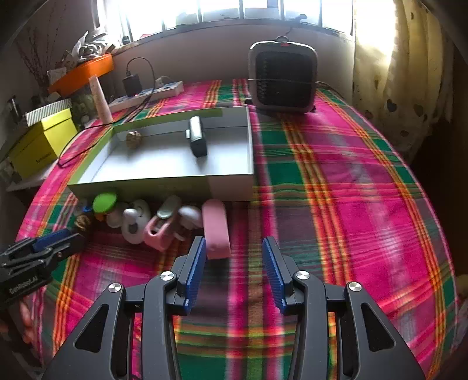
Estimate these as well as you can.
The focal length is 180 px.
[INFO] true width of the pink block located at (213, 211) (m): 0.017
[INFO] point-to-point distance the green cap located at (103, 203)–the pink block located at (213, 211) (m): 0.116
